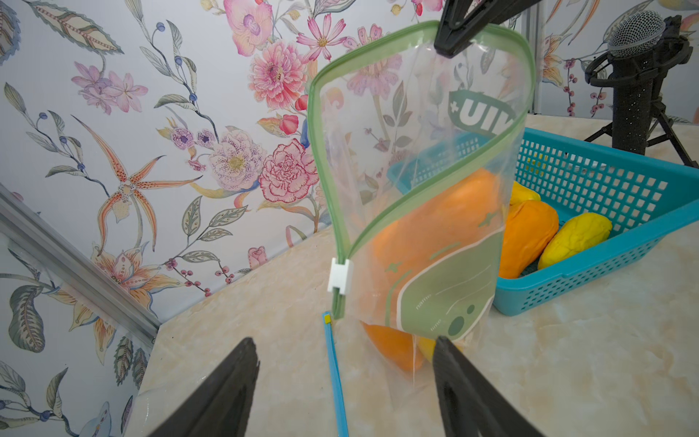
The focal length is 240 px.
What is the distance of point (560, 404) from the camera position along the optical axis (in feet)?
0.775

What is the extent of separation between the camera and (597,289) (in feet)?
0.986

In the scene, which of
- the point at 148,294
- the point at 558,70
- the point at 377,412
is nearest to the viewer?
the point at 377,412

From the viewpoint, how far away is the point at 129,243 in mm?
495

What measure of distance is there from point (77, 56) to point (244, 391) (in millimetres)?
566

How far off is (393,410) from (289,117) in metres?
0.504

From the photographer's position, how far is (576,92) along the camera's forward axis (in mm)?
667

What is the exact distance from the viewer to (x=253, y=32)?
0.457m

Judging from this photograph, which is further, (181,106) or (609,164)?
(181,106)

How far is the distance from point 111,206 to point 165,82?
0.241 metres

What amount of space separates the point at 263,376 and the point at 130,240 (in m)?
0.380

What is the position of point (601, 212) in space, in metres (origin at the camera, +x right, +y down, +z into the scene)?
(0.365, -0.001, 0.349)

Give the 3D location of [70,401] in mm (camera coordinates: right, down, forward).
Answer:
(-431, 276, 382)

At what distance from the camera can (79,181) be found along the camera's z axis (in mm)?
432

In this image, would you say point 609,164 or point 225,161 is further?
point 225,161

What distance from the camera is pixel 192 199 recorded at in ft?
1.668

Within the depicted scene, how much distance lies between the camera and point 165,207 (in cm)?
49.6
